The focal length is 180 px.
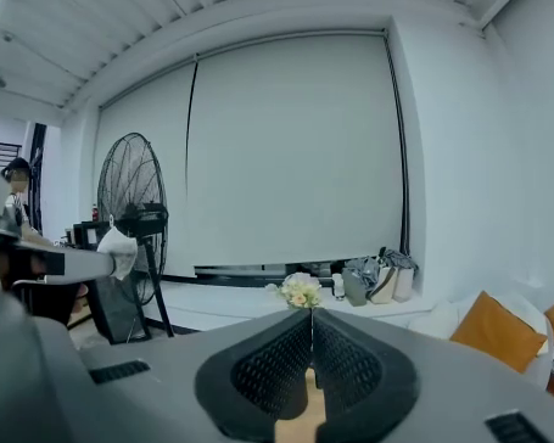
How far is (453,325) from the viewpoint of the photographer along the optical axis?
0.629 meters

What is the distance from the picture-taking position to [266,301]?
1175mm

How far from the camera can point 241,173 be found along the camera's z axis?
48.72 inches

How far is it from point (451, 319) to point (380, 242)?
65.2 centimetres

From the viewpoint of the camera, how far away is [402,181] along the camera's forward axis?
1.014 metres

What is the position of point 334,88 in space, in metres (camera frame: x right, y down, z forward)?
(0.349, -0.916, 1.055)

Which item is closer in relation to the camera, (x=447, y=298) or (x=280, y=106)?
(x=447, y=298)

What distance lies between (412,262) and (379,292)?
273 millimetres

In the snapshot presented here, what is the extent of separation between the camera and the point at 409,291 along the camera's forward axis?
84.7 centimetres

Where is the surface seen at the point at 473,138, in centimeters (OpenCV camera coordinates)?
(114.4, -53.4, 66.7)

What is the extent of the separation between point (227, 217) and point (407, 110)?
4.576 feet

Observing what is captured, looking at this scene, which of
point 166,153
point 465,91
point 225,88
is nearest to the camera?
point 465,91

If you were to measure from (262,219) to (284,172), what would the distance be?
34.1 centimetres

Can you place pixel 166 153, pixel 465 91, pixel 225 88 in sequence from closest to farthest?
pixel 465 91 < pixel 225 88 < pixel 166 153

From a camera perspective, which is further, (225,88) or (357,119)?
(225,88)

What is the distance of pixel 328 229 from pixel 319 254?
18.0 centimetres

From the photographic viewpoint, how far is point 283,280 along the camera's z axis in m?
1.380

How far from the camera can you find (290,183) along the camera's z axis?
1.173 meters

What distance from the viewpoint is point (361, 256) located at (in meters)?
1.116

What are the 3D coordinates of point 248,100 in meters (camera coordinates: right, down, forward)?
(-0.225, -0.848, 1.191)

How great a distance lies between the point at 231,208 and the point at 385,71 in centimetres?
147.7

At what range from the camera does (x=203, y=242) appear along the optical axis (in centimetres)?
134.1

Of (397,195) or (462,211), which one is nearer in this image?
(462,211)
